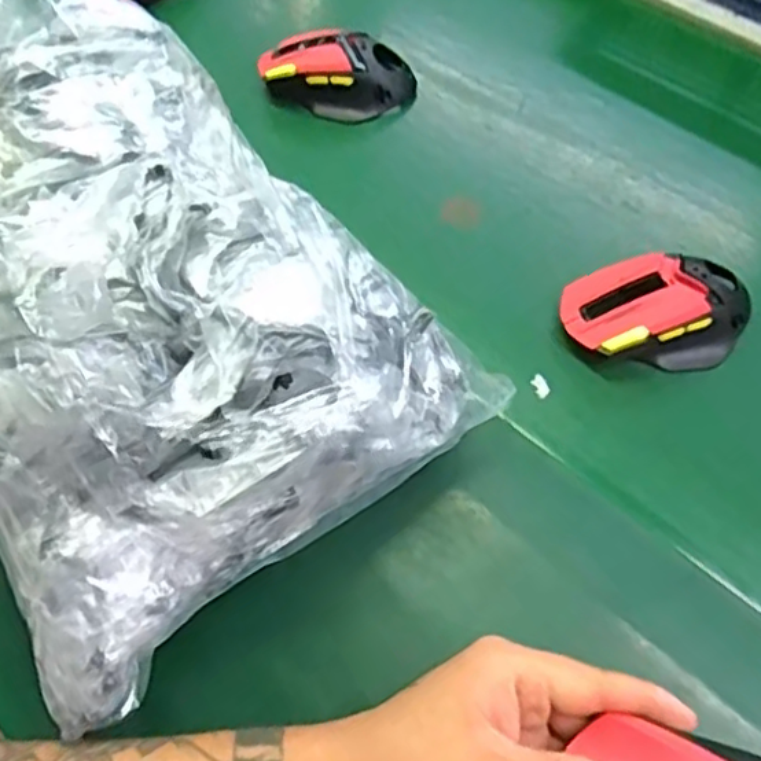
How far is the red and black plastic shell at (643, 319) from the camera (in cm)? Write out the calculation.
Edge pixels: (562, 289), (745, 328)
Physical size ≈ 11.4 cm
Apparent size = sqrt((745 - 562)^2 + (328 - 289)^2) = 187 px
Focal length ≈ 800 px
Depth = focal length * physical size / apparent size = 800 * 11.4 / 187 = 48.8 cm
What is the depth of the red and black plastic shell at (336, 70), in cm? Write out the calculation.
Edge pixels: (256, 65), (417, 86)
Physical size ≈ 12.4 cm
Apparent size = sqrt((417 - 256)^2 + (86 - 65)^2) = 162 px
Depth = focal length * physical size / apparent size = 800 * 12.4 / 162 = 61.2 cm
